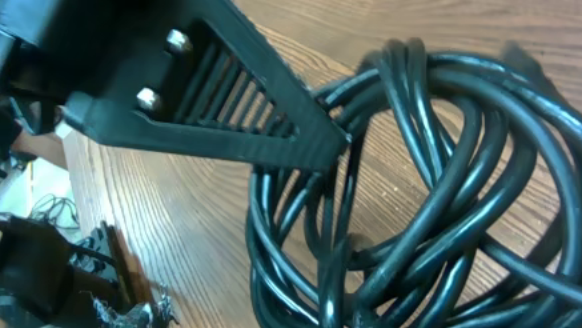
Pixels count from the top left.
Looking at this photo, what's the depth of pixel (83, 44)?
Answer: About 5.0 in.
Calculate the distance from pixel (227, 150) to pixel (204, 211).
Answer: About 15.0 in.
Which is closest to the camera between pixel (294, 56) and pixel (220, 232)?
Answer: Pixel (220, 232).
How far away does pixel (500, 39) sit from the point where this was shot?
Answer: About 16.3 in.
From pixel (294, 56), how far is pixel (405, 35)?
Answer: About 6.1 in.
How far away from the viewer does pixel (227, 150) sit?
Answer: About 5.6 in.
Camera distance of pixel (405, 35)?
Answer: About 19.2 in.
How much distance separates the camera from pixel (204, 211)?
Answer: About 20.0 in.
